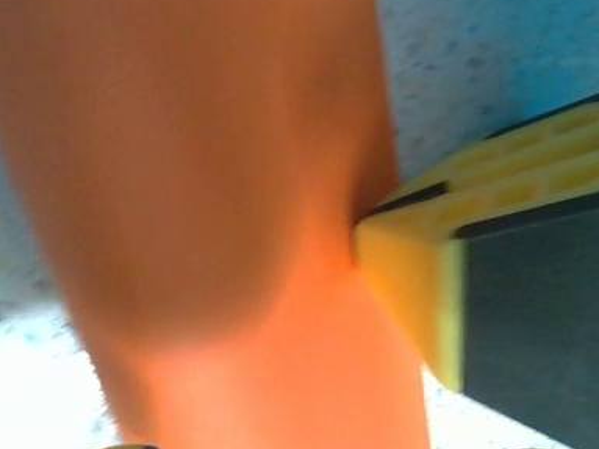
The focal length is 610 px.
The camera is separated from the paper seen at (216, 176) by 4.7 in.
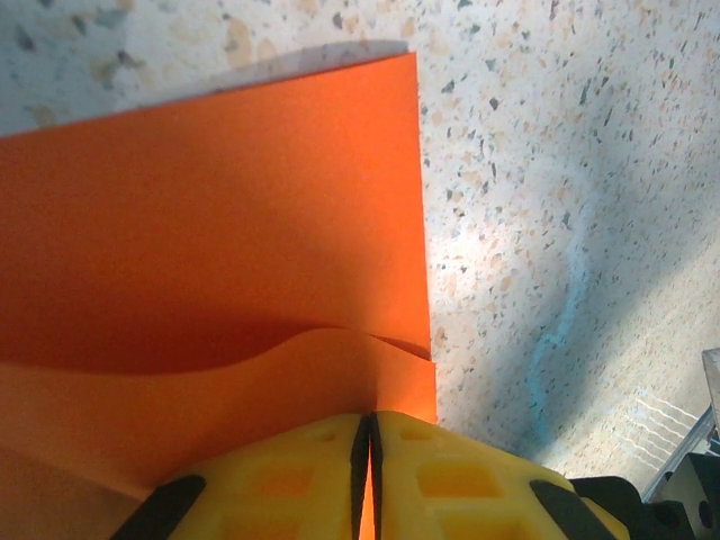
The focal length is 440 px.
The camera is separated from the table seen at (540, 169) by 4.0 in.
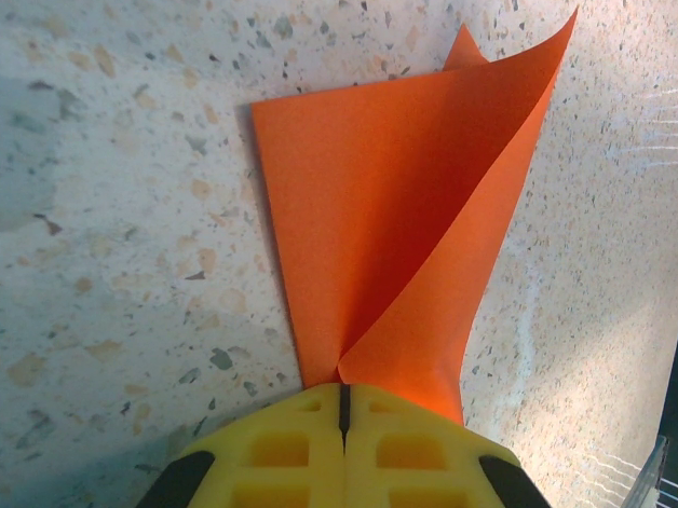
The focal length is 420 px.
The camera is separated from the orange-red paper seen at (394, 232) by 3.6 in.
